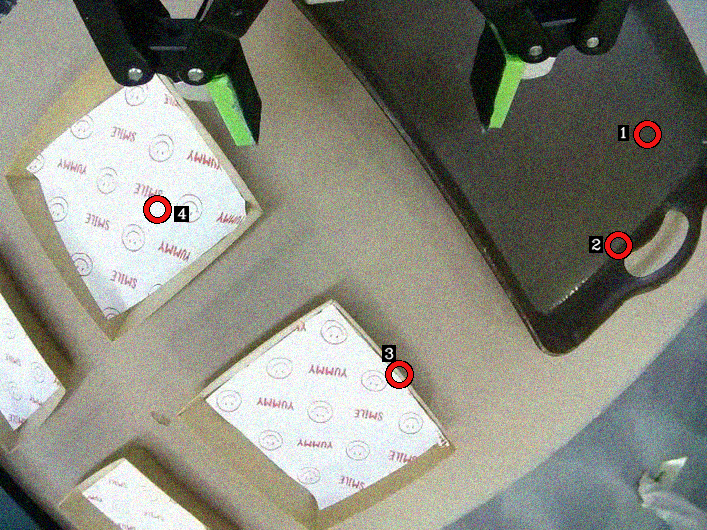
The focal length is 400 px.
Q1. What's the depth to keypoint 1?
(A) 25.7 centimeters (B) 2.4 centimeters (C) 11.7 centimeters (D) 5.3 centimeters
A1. (A) 25.7 centimeters

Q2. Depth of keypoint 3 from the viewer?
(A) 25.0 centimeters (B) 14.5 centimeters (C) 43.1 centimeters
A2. (A) 25.0 centimeters

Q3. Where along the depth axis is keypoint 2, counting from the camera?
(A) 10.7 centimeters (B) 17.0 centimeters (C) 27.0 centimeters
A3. (C) 27.0 centimeters

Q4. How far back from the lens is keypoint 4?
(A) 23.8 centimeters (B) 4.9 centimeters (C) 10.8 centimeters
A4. (A) 23.8 centimeters

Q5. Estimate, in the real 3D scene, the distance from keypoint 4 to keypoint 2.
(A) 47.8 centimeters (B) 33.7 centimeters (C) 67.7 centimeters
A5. (B) 33.7 centimeters

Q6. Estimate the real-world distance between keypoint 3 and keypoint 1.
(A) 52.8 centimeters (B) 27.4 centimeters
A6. (B) 27.4 centimeters

